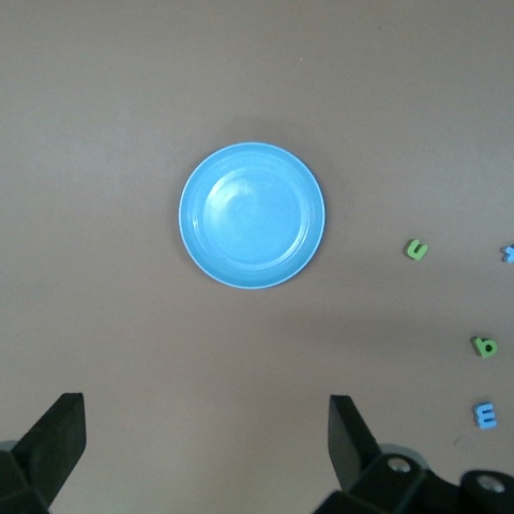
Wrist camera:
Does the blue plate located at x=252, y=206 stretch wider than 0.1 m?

Yes.

